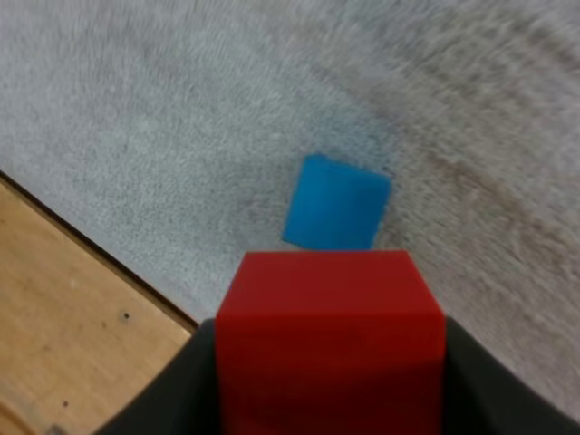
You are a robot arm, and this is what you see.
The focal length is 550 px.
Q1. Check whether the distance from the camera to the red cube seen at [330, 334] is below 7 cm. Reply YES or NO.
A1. NO

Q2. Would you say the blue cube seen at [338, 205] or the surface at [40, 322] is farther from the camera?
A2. the surface at [40, 322]

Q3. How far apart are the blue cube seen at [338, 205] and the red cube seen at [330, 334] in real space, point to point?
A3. 15.7 cm

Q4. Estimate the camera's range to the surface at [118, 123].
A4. 30.6 cm

